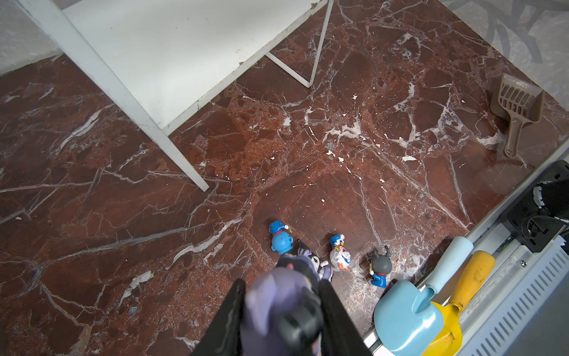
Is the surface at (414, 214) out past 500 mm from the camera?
nope

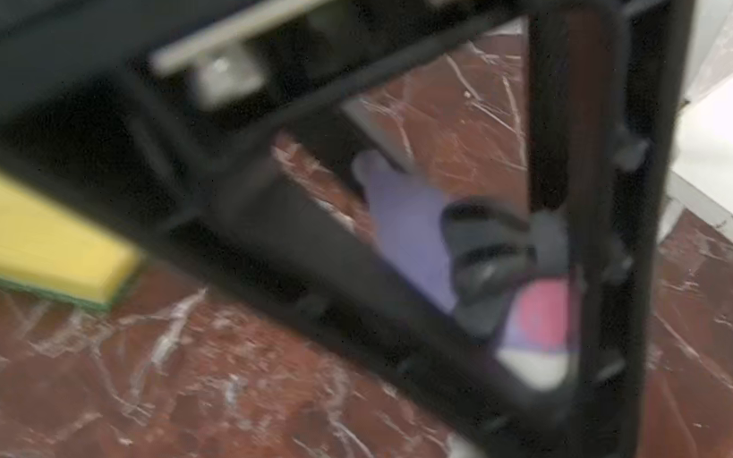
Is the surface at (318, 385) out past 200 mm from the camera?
yep

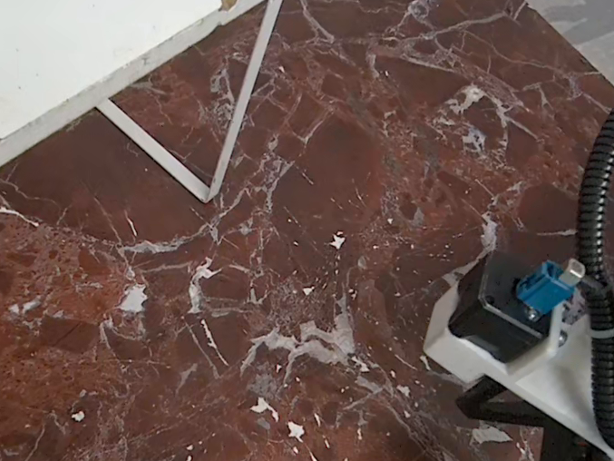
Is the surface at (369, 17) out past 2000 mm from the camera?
nope

